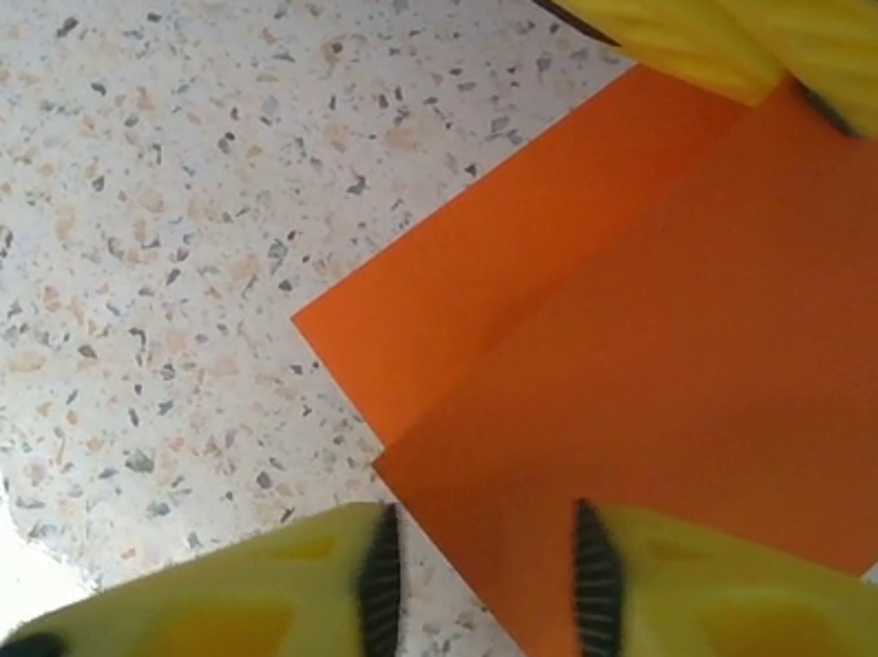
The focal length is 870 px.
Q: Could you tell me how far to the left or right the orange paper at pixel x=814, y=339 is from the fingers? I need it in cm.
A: 4.2 cm to the right
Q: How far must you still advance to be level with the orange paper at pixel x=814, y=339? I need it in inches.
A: about 1.0 in
